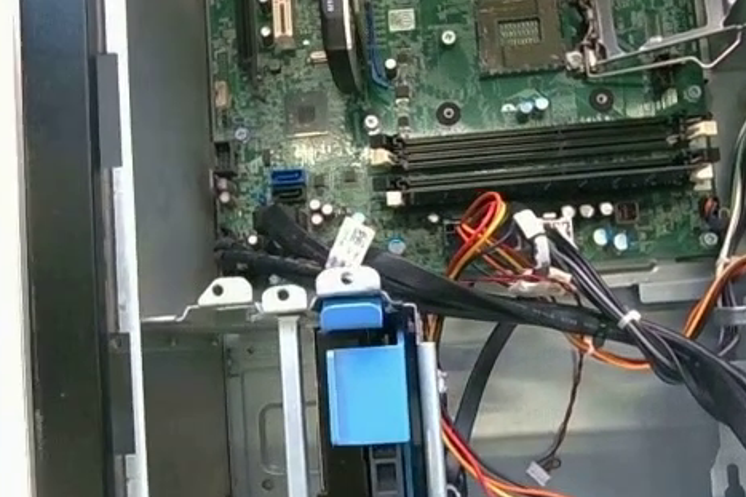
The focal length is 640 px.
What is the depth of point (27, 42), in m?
0.168
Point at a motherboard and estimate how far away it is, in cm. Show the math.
Location: (403, 55)
Edge pixels: (211, 90), (705, 90)
Apparent size = 705 - 211 = 494 px
Physical size ≈ 24.4 cm
Depth = focal length · physical size / apparent size = 640 · 24.4 / 494 = 31.6 cm
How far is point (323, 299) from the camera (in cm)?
17.6
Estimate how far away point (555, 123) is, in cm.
31.0
